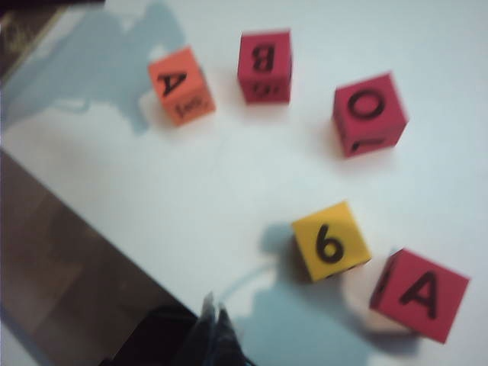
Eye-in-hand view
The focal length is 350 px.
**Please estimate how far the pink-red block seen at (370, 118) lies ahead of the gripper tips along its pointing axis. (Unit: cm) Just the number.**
22.9

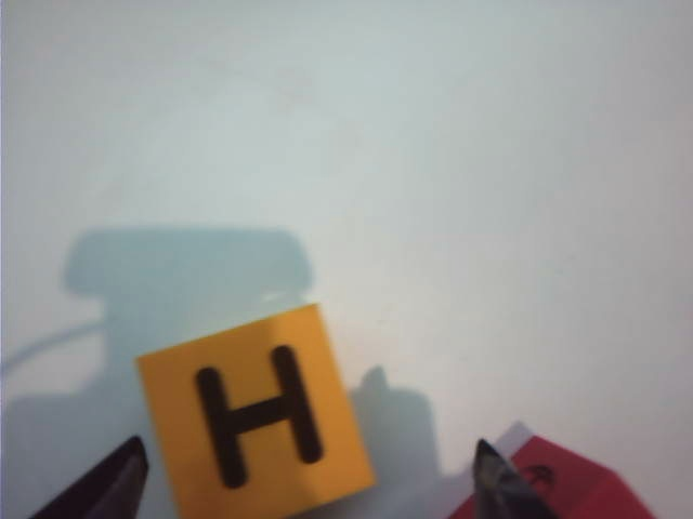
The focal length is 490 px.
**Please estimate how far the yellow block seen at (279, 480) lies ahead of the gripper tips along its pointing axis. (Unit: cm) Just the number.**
1.9

